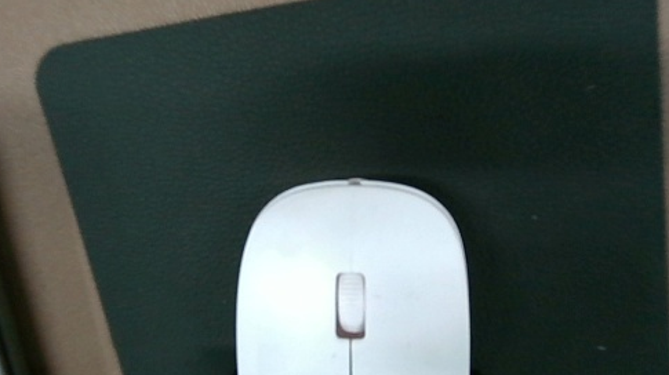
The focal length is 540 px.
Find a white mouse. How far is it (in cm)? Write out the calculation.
Position in the image: (355, 309)
Edge pixels: (237, 358), (469, 358)
Size in the image = 469 - 237 = 232 px
Actual size: about 5.9 cm
Depth = focal length * actual size / size in the image = 540 * 5.9 / 232 = 13.7 cm
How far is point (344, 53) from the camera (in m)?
0.137
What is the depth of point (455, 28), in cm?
13.5
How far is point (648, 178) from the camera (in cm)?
14.3
